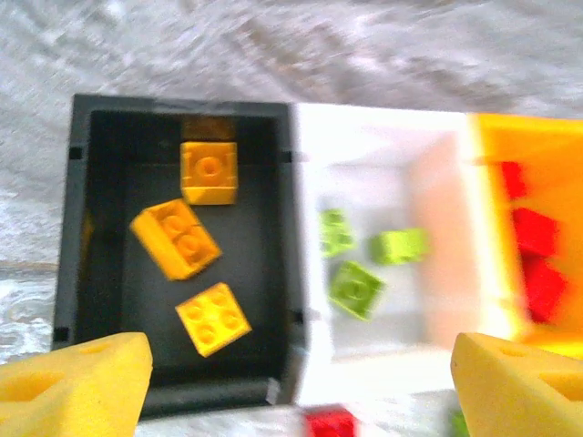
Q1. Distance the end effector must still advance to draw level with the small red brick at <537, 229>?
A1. ~184 mm.

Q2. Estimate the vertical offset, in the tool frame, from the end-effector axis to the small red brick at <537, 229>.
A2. Down by 58 mm.

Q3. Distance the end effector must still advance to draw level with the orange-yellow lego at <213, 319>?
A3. ~97 mm.

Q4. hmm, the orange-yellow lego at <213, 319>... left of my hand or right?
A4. Left.

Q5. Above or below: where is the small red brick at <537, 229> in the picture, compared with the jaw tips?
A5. Above.

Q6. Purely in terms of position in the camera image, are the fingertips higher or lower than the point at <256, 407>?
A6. Higher.

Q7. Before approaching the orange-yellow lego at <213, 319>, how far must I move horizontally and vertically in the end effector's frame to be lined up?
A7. Left by 52 mm and down by 74 mm.

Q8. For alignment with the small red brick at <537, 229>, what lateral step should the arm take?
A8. Right by 189 mm.

